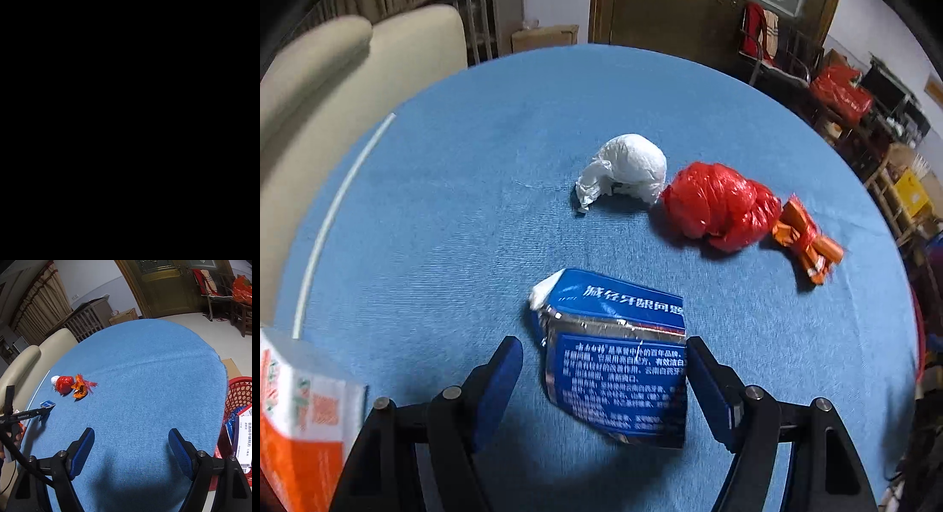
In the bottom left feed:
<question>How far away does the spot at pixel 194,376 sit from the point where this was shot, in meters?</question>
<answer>roughly 0.186 m</answer>
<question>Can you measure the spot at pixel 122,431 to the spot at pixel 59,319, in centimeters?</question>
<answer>roughly 340.5 cm</answer>
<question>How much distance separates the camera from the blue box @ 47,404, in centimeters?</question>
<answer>roughly 34.0 cm</answer>
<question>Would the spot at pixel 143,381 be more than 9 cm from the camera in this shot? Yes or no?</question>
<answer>yes</answer>
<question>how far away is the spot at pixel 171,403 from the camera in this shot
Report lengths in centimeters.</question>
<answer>roughly 17.3 cm</answer>
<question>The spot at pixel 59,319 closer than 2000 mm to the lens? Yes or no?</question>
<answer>no</answer>
